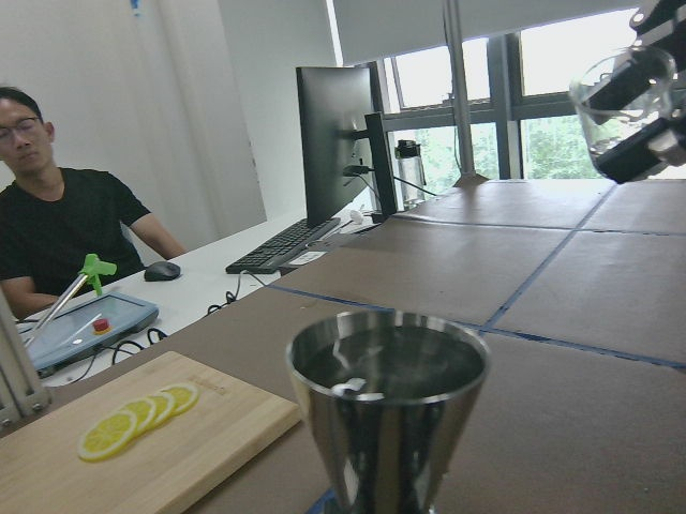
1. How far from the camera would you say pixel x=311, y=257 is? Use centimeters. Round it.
In this image, the depth of pixel x=311, y=257 is roughly 108 centimeters.
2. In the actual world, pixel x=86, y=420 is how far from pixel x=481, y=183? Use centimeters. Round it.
From pixel x=86, y=420 to pixel x=481, y=183 it is 113 centimeters.
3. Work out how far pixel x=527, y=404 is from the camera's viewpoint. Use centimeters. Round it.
The depth of pixel x=527, y=404 is 46 centimeters.
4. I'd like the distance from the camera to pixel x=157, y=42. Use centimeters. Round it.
Pixel x=157, y=42 sits 243 centimeters from the camera.
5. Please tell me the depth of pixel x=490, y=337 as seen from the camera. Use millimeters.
The camera sees pixel x=490, y=337 at a depth of 585 millimeters.
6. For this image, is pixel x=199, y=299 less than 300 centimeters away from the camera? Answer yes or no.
Yes.
